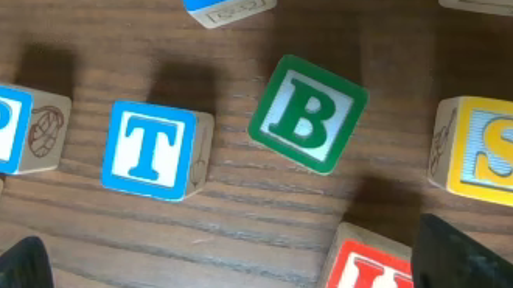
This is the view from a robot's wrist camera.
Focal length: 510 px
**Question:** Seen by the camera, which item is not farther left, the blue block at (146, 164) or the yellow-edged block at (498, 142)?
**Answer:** The yellow-edged block

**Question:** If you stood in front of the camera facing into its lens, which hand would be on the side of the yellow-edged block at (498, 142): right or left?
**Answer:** Left

